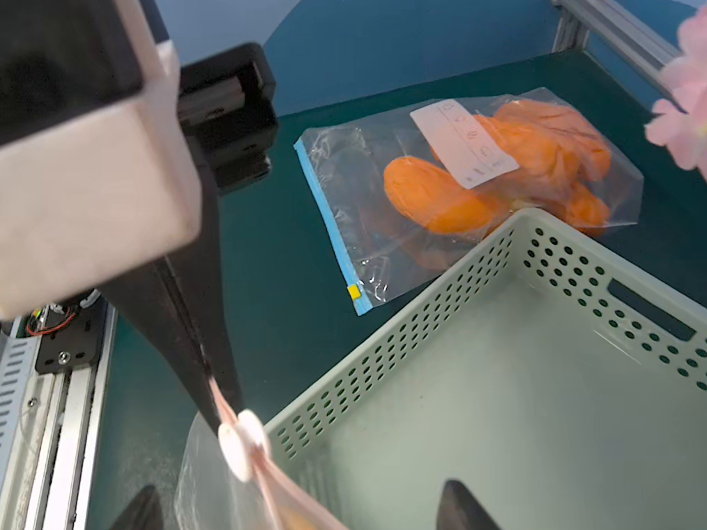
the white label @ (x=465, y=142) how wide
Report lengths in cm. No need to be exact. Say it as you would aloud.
six centimetres
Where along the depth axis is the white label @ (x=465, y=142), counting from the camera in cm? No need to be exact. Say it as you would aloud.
fifty-one centimetres
